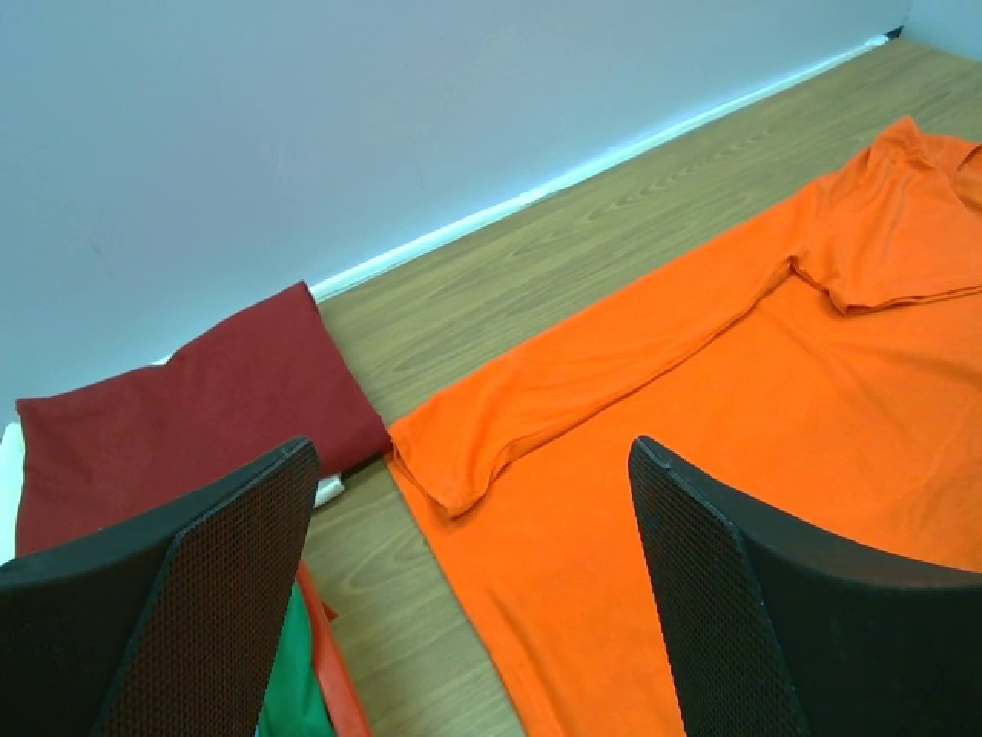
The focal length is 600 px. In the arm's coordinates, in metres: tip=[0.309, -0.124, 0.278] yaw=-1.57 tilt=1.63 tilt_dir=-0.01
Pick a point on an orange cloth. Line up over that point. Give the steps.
Orange cloth: pixel (758, 353)
Where the gripper would land: (575, 721)
Error right in the picture ≈ 0.169 m
Error up in the picture ≈ 0.247 m
Picture right, in the arm's axes = (cos(yaw), sin(yaw)) = (cos(-1.57), sin(-1.57)) = (0.001, -1.000)
Picture up, in the arm's axes = (-sin(yaw), cos(yaw)) = (1.000, 0.001)
Move = error right * picture right + error up * picture up = 0.169 * (0.001, -1.000) + 0.247 * (1.000, 0.001) = (0.247, -0.169) m
New position = tip + move = (0.309, -0.124) + (0.247, -0.169) = (0.556, -0.293) m
Distance to move = sqrt(0.247^2 + (-0.169)^2) = 0.299 m
Already lined up (within 0.02 m)? 0.299 >= 0.02, so no
